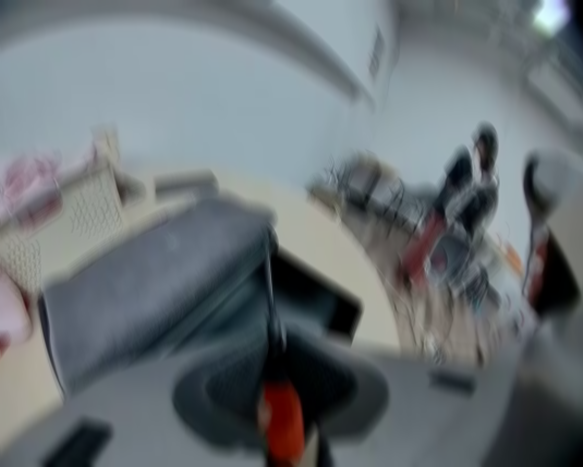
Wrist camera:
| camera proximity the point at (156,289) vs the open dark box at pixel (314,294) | The point at (156,289). |
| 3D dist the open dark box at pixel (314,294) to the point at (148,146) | 810 millimetres. |
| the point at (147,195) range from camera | 316 millimetres. |
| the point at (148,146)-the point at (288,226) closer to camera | The point at (288,226). |
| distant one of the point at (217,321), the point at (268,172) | The point at (268,172). |
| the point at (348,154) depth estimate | 2223 millimetres. |
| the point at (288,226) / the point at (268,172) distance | 1009 millimetres. |
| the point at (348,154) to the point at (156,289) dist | 2596 millimetres. |
